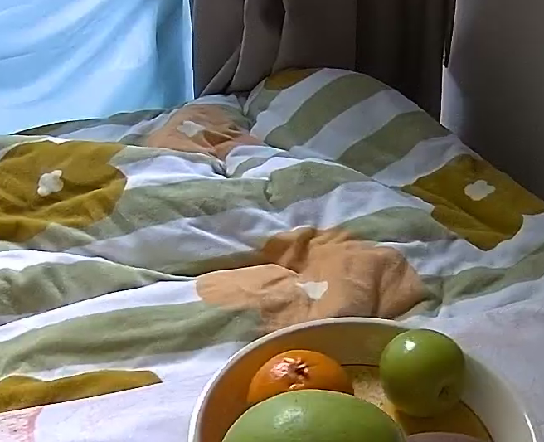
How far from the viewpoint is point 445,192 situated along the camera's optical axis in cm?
101.9

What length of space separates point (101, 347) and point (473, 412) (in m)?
0.47

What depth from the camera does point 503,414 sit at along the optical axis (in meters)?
0.35

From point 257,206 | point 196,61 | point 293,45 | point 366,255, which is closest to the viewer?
point 366,255

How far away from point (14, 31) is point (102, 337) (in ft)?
3.28

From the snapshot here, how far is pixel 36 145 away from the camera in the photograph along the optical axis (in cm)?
104.9

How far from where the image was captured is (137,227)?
880 mm

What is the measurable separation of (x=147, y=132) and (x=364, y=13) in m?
0.59

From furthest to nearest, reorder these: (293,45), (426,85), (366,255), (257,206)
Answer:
(426,85) > (293,45) > (257,206) > (366,255)

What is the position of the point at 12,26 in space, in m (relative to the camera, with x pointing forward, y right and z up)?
(1.364, -0.624, 0.495)

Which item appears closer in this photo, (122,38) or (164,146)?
(164,146)

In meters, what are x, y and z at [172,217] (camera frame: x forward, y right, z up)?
(0.887, -0.142, 0.007)

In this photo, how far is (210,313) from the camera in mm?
729

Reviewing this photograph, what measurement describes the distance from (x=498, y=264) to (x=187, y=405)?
59.0 cm

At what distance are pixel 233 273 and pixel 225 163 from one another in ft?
1.08

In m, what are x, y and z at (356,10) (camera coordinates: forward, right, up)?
(1.405, 0.189, 0.506)

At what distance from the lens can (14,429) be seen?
0.37 metres

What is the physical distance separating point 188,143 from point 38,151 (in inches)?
11.06

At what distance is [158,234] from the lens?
870 mm

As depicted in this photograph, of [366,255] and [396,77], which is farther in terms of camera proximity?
[396,77]

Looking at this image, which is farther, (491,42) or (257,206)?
(491,42)

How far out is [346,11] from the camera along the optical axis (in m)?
1.34

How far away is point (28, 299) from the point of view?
781mm
